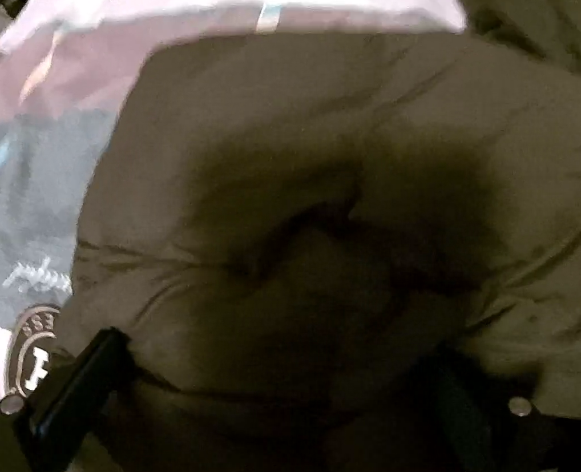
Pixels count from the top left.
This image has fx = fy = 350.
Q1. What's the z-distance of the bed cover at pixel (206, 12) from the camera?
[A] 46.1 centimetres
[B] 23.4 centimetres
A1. [B]

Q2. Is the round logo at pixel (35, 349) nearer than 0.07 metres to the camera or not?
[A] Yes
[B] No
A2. [B]

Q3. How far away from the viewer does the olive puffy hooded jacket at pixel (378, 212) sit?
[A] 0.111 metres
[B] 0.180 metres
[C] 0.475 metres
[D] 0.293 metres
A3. [A]

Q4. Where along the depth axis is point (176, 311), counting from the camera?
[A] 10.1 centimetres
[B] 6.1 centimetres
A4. [A]

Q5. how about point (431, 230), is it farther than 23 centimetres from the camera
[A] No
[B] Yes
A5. [A]

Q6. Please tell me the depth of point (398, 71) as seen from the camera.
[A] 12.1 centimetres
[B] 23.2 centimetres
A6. [A]

